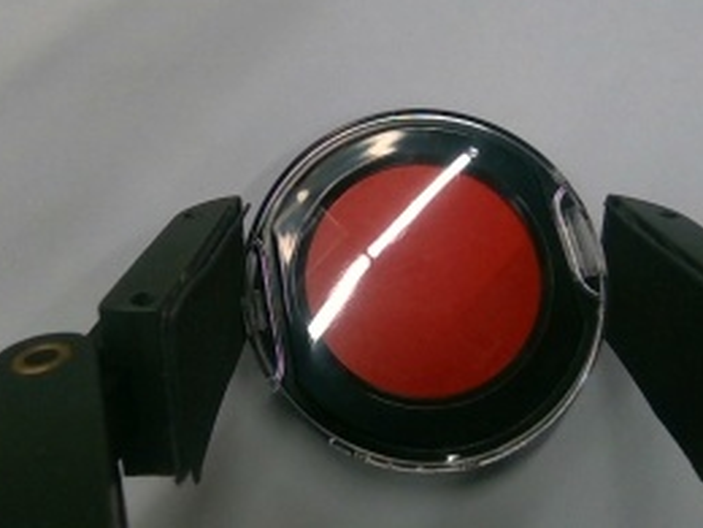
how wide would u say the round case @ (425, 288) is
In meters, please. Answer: 0.052m.
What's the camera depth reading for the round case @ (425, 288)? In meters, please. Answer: 0.085m.
